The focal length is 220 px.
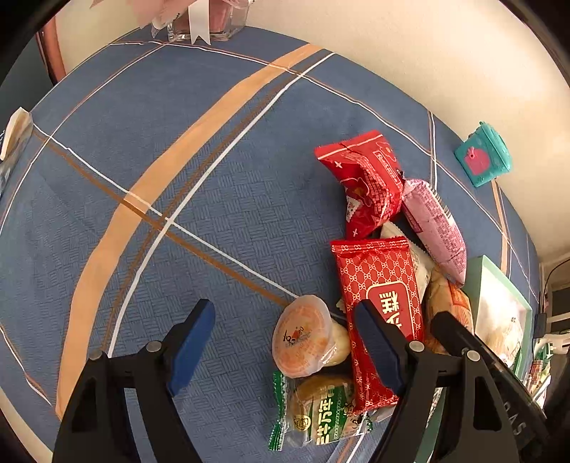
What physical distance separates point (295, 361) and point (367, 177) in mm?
111

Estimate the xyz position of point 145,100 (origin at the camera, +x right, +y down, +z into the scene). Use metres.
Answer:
(-0.139, -0.145, 0.152)

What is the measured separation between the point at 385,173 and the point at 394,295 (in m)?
0.08

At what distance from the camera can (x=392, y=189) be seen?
0.408 ft

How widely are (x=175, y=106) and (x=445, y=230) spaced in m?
0.25

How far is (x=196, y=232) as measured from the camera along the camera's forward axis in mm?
132

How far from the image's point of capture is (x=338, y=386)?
10.5 centimetres

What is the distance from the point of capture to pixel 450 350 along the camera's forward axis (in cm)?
8.9

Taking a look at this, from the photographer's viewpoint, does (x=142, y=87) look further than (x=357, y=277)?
Yes

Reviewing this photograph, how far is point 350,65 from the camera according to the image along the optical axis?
246mm

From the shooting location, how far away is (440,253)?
5.46 inches

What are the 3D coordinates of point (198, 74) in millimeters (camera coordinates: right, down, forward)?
(-94, -187, 174)

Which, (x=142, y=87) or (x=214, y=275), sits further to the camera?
(x=142, y=87)

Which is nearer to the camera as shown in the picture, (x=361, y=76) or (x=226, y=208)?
(x=226, y=208)

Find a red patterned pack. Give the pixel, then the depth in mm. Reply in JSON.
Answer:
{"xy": [381, 285], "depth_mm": 122}

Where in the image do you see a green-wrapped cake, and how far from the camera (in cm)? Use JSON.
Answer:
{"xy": [321, 410], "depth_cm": 9.8}

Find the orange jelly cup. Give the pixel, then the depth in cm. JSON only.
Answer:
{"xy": [303, 335], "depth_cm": 10.2}

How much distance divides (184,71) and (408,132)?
0.28m

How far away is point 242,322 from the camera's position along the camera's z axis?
124 millimetres

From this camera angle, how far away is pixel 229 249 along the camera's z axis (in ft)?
0.44
